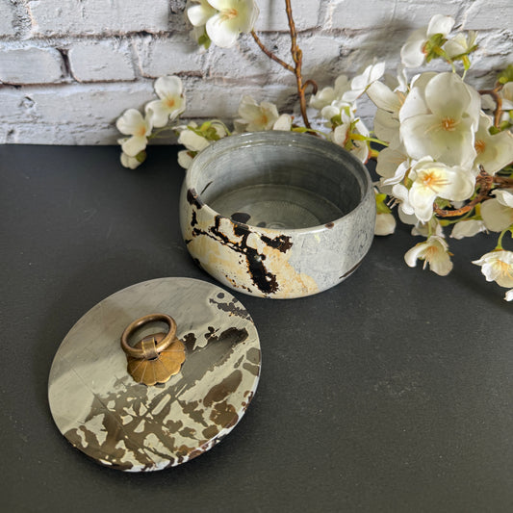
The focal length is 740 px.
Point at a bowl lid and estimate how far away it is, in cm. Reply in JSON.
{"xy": [169, 401], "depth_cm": 37.0}
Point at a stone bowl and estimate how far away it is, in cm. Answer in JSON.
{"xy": [276, 214], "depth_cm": 46.7}
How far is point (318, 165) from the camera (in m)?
0.460
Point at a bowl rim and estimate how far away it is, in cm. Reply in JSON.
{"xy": [277, 141], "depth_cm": 46.2}
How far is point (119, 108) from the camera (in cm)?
51.7
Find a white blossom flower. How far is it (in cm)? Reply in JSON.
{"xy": [442, 120], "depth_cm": 37.8}
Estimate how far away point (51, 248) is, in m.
0.463
